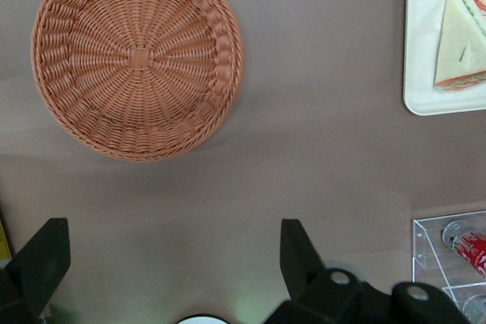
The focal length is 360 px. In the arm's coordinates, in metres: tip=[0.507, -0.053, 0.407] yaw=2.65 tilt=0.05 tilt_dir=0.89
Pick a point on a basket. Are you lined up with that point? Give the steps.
Basket: at (138, 52)
Going straight down, the gripper lands at: (197, 88)
Offset right in the picture ~ -0.087 m
Offset up in the picture ~ 0.055 m
Picture right, in the arm's axes = (cos(yaw), sin(yaw)) = (cos(2.65), sin(2.65)) = (-0.882, 0.472)
Picture up, in the arm's axes = (-sin(yaw), cos(yaw)) = (-0.472, -0.882)
Move = offset right * picture right + offset up * picture up = -0.087 * (-0.882, 0.472) + 0.055 * (-0.472, -0.882) = (0.051, -0.090) m
New position = tip + move = (0.507, -0.053) + (0.051, -0.090) = (0.558, -0.143) m
Distance to move = sqrt(0.051**2 + (-0.090)**2) = 0.103 m
Lined up (within 0.02 m)? 0.103 >= 0.02, so no
